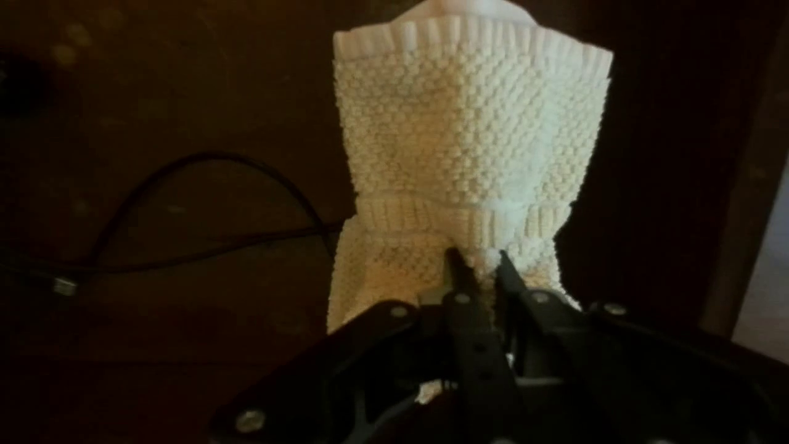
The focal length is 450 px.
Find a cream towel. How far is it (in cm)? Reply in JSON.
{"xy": [470, 88], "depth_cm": 15.0}
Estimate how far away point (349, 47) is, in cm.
16.1
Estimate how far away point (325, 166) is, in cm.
32.4
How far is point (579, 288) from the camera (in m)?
0.36
